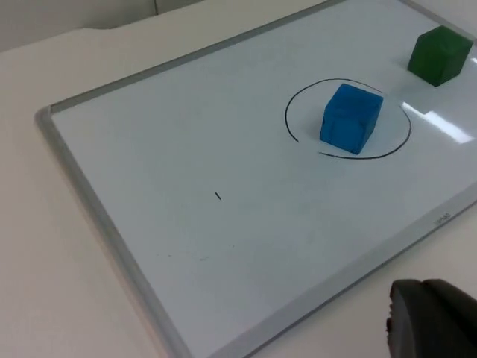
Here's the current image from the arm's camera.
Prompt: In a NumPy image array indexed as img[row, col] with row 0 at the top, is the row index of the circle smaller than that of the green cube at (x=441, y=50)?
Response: No

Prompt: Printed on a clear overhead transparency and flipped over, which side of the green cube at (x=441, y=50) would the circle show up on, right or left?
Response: Right

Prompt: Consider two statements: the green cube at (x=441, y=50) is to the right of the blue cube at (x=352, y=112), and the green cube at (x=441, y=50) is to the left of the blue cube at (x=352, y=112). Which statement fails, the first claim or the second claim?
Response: The second claim

